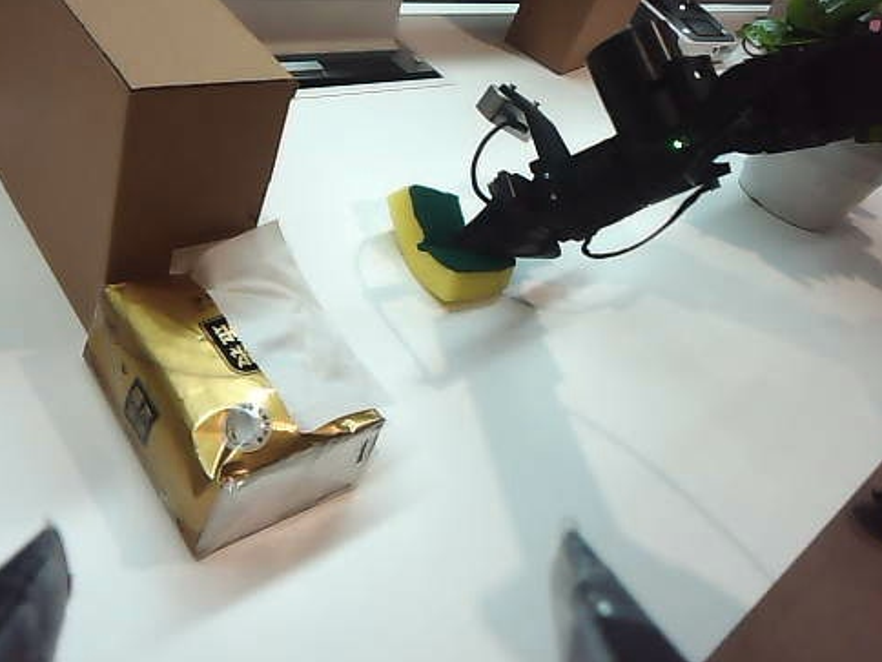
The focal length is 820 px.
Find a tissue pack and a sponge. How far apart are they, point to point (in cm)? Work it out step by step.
Tissue pack: pixel (234, 467), depth ≈ 37.2 cm
Sponge: pixel (429, 216), depth ≈ 62.8 cm
Offset across the image ≈ 15.4 cm
Depth offset = 62.8 − 37.2 = 25.6 cm
Distance = √(offset across the image² + depth offset²) = √(15.4² + 25.6²) = 29.9 cm
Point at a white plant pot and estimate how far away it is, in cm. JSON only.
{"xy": [808, 188], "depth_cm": 89.8}
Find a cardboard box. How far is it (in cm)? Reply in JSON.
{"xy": [124, 103], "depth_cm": 37.8}
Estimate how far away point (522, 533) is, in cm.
46.9
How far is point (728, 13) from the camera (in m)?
1.576
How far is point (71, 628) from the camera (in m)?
0.350
